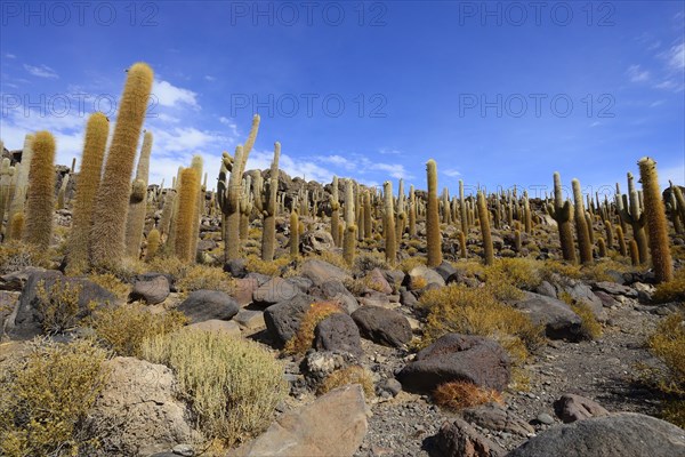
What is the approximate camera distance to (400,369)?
21.2 feet

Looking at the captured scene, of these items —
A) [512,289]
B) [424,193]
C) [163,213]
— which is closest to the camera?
[512,289]

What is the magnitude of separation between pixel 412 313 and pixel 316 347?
4232 mm

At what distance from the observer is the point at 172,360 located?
186 inches

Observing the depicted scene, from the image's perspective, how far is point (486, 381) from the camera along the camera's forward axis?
5551 mm

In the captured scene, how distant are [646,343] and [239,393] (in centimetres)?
815

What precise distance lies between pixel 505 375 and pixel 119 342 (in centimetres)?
559

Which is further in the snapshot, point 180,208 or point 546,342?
point 180,208

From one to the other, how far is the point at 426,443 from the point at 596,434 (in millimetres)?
1884

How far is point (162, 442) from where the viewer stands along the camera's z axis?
388cm

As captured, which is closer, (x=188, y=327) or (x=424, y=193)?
(x=188, y=327)

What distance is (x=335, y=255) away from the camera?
17.7m

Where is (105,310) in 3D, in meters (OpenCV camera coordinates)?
(-4.03, 1.39, 6.70)

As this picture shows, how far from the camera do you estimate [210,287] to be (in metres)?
10.4

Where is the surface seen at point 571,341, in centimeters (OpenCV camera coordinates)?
(515, 253, 885)

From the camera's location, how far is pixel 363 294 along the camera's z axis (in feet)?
38.4

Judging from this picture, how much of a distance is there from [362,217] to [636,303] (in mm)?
19860

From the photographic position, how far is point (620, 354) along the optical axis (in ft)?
25.9

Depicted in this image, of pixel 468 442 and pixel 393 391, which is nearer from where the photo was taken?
pixel 468 442

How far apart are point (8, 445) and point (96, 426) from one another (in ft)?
2.40

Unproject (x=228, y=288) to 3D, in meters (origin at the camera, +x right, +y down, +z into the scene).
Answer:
(-3.00, 1.59, 10.41)

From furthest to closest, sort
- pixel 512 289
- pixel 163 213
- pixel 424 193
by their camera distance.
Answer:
pixel 424 193 > pixel 163 213 > pixel 512 289

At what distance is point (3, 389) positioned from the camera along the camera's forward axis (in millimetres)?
3633
